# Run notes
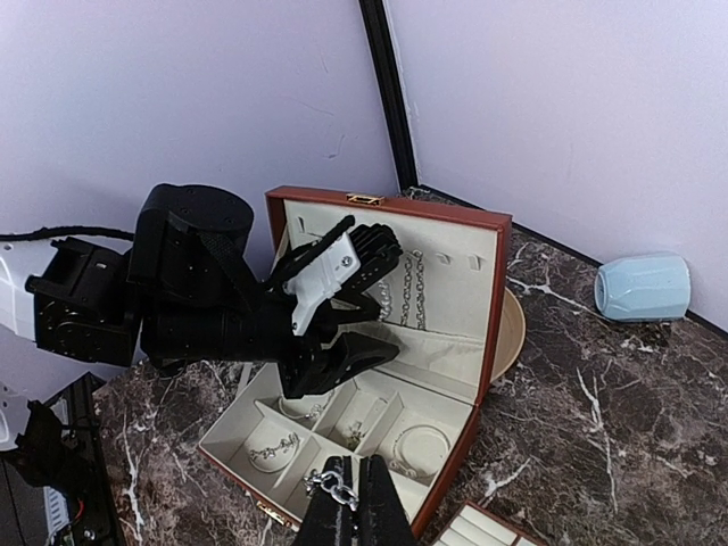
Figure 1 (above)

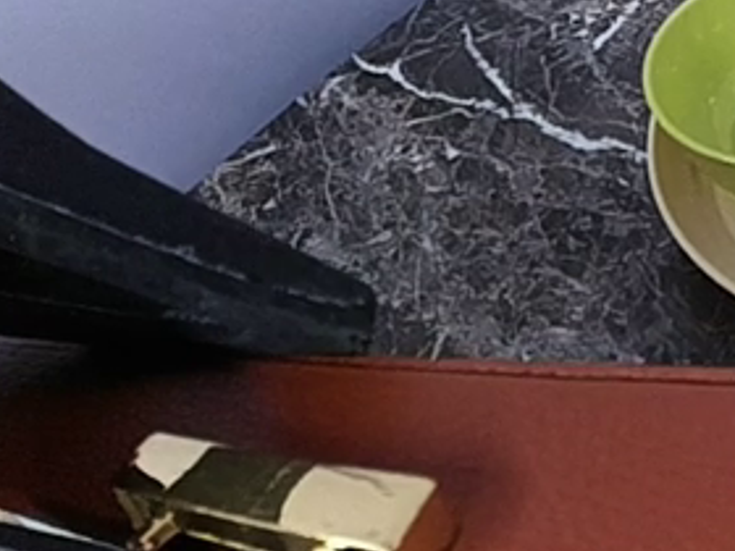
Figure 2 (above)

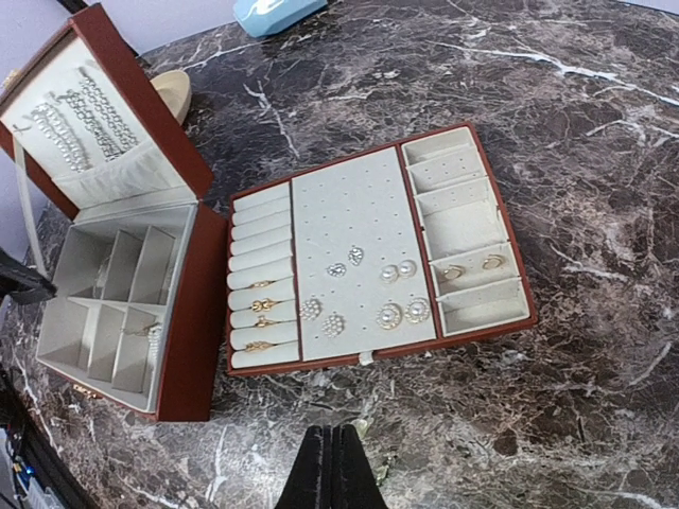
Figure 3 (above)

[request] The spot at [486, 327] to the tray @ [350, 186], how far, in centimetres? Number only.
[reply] 14.1
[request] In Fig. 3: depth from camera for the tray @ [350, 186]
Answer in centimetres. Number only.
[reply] 26.9
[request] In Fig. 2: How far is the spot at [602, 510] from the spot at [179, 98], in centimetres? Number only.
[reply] 52.1
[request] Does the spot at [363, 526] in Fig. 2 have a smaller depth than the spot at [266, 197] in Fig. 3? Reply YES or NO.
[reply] YES
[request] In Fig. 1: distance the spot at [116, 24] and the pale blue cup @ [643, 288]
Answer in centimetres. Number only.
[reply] 73.4
